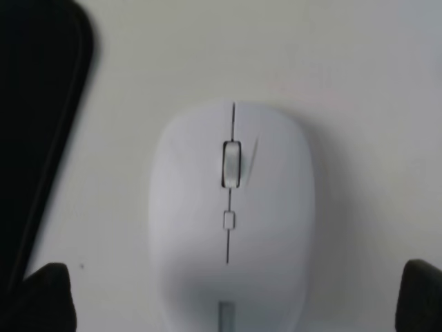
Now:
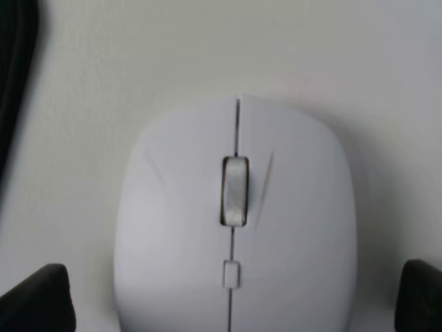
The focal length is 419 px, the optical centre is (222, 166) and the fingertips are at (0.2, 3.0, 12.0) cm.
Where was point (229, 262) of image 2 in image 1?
[227, 212]
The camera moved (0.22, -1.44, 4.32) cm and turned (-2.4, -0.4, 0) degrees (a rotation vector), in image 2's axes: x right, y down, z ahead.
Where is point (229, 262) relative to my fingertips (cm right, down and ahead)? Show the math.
Same point in image 1: (227, 212)
Lens distortion: small
Corrected for the turn = (227, 212) rotated by (2.4, 0.4, 0) degrees = (230, 194)
Shift in y = 194 - 262 = -68 px
Pixels from centre = 194 - 166 = 28 px
Depth = (focal length × move down - pixels from centre × move ahead) / shift = (419 × (-1.44) - 28 × 4.32) / (-68) = (-603.36 - 120.96) / (-68) = -724.32 / (-68) = 10.7 cm
Right of the camera = (x - centre x) × depth / focal length = (229 - 222) × 10.7 / 419 = 0.2 cm
Down from the camera = (y - centre y) × depth / focal length = (262 - 166) × 10.7 / 419 = 2.5 cm
Offset = (right, down, depth) - fingertips = (0.2, 2.5, 10.7) - (0.2, 3.0, 12.0) = (0.0, -0.5, -1.3) cm
Between the fingers? maybe
